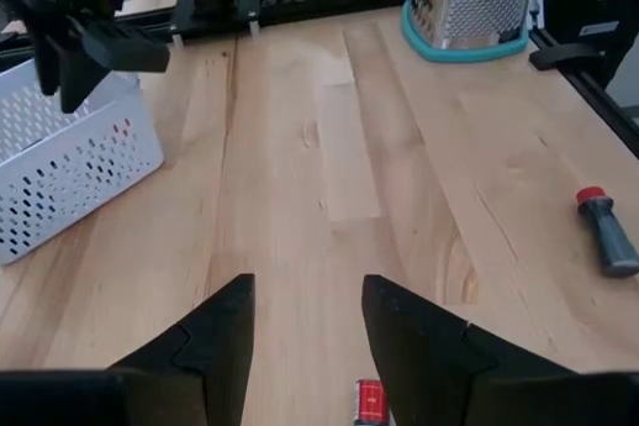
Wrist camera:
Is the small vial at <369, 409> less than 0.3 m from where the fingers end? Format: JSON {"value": true}
